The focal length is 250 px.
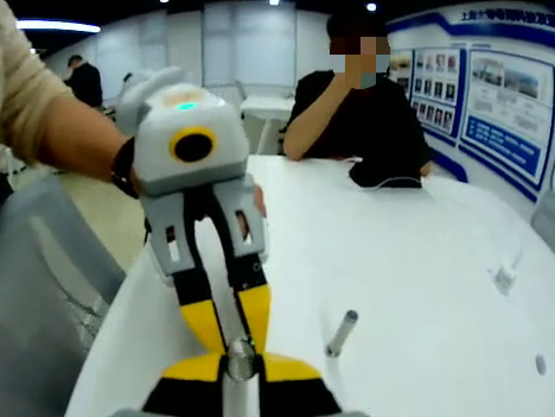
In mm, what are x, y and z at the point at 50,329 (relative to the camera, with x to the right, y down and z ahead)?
(-248, 129, 165)

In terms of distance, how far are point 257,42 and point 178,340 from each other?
14.690ft

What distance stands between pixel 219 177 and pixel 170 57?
4.645 m

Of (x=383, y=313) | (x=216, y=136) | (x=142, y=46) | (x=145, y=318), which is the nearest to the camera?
(x=216, y=136)

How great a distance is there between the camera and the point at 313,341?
214mm

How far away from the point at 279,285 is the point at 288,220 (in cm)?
14.8

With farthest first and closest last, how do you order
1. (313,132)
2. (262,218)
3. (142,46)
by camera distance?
(142,46) > (313,132) > (262,218)

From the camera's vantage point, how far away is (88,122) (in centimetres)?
21.6

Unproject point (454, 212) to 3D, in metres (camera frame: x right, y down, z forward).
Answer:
(0.456, -0.006, 0.521)

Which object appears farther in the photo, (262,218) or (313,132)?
(313,132)

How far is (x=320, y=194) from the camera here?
0.507 metres

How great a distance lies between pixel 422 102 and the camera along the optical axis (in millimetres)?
2667

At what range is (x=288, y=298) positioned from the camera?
26.1 centimetres

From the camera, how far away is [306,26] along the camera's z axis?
3.452m

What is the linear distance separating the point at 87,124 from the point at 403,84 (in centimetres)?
393.7

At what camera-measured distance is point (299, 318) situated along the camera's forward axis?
0.238 metres

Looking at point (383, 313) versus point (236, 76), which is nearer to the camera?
point (383, 313)

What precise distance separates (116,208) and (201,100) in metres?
2.296

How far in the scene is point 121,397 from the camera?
0.432 feet

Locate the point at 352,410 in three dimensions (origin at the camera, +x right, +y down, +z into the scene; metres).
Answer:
(0.071, 0.163, 0.151)

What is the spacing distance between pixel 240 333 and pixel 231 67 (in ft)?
14.482

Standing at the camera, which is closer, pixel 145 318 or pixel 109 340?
pixel 109 340

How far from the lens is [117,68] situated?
343.6 cm
